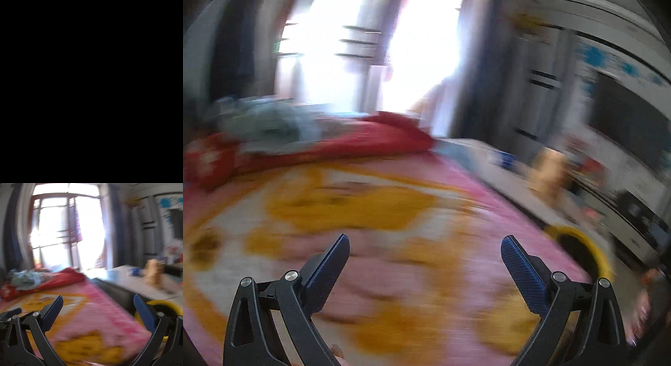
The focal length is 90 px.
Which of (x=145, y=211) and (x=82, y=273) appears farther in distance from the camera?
(x=145, y=211)

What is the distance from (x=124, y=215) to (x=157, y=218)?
931 mm

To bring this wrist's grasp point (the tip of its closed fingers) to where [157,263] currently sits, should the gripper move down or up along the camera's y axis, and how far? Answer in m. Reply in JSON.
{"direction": "up", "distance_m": 0.126}

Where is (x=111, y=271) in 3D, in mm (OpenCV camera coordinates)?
(294, -43, 1280)

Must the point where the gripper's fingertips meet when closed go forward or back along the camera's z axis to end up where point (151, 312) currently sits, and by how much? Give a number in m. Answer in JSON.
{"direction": "back", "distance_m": 0.064}

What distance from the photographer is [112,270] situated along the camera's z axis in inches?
52.12

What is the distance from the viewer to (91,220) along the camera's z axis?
2.243 m

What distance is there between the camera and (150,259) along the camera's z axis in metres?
1.979

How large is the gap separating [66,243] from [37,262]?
2.370ft

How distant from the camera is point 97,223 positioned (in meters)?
2.327

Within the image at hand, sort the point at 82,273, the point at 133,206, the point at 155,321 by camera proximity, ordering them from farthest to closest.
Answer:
the point at 133,206 > the point at 82,273 > the point at 155,321

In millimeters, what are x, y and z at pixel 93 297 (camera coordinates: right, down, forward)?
(10, 116, 432)

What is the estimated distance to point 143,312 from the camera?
0.254ft

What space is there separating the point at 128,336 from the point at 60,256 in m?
1.788

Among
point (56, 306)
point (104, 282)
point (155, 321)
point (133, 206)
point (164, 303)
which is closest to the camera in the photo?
point (155, 321)

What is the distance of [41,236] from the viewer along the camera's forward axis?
54.79 inches

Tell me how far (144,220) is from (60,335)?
2.792m

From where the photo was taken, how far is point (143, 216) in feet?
5.704

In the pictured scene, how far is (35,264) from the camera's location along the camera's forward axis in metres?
1.451

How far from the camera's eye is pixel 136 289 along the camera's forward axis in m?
0.694

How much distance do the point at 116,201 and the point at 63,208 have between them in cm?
132.7

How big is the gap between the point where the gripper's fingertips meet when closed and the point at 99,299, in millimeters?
292

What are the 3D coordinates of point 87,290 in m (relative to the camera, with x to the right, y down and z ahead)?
(-0.022, 0.096, 0.507)

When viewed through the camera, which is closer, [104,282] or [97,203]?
[104,282]

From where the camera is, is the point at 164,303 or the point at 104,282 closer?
the point at 164,303

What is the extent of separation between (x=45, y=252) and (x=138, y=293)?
1.687 m

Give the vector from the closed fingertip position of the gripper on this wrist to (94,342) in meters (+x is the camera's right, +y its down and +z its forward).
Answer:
(-0.006, 0.161, 0.063)
